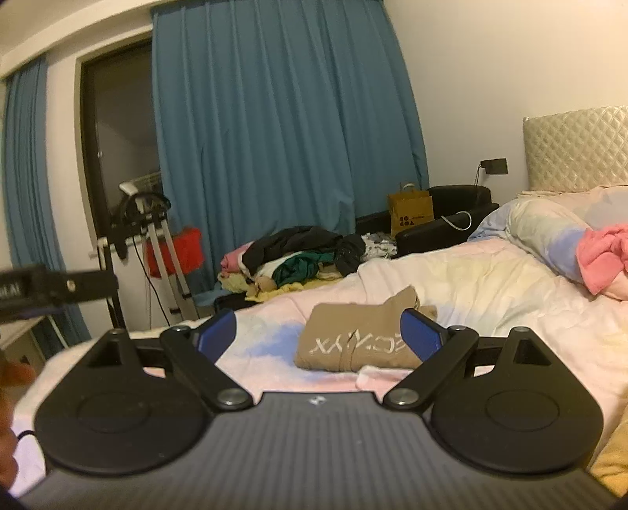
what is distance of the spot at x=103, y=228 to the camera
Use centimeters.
Close to 159.5 centimeters.
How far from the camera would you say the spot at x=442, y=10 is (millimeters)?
The spot at x=442, y=10 sits about 1322 millimeters away.
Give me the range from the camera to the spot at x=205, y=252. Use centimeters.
It's roughly 160.2 centimeters from the lens.
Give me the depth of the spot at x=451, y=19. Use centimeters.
Somewhere near 129.5 centimeters.
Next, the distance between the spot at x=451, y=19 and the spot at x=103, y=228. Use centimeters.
About 268.0 centimeters.
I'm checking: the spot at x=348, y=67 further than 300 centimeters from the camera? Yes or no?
no
